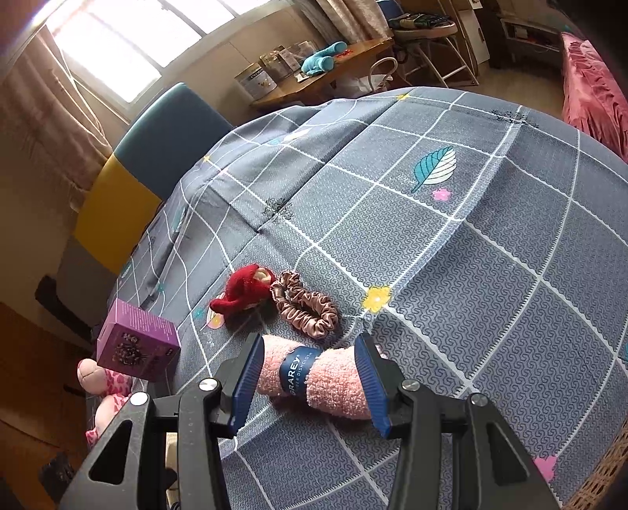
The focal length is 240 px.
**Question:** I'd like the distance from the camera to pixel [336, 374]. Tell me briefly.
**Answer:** From the viewpoint of this photo, pixel [336, 374] is 150 millimetres away.

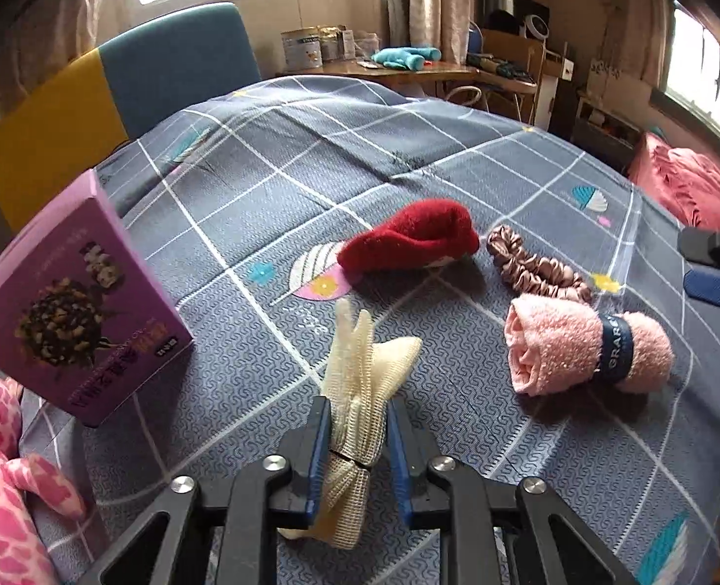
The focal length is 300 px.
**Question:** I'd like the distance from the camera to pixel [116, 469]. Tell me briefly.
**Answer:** From the viewpoint of this photo, pixel [116, 469] is 112 millimetres away.

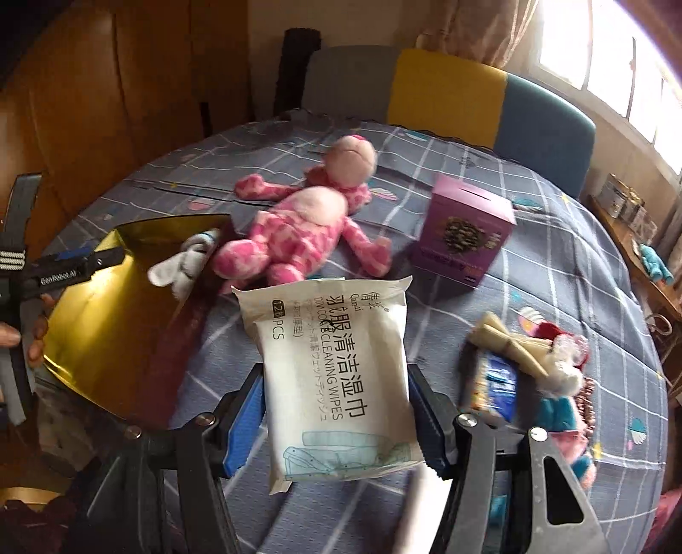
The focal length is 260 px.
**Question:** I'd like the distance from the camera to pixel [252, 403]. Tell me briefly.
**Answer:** From the viewpoint of this photo, pixel [252, 403] is 91 millimetres away.

